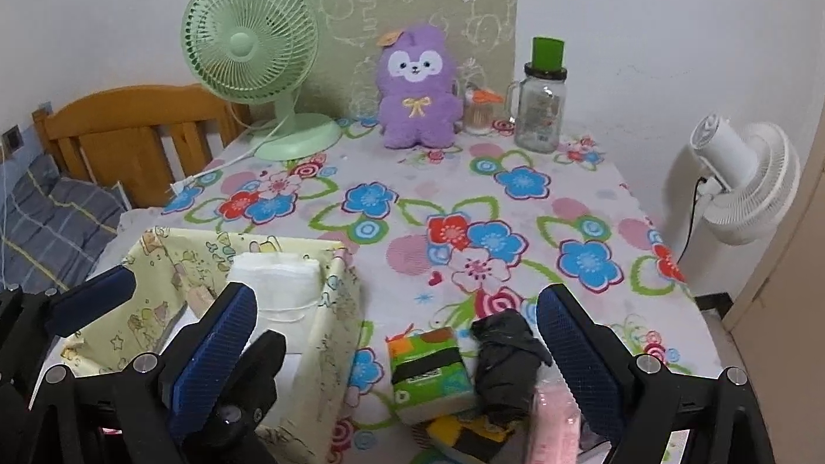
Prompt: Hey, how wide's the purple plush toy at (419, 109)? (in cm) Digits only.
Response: 12.3

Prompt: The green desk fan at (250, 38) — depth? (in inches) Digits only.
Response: 17.4

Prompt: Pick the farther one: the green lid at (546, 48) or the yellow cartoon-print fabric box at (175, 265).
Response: green lid

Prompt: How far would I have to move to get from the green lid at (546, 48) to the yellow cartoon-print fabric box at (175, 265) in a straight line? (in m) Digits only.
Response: 0.571

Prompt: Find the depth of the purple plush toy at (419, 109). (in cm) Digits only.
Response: 57.4

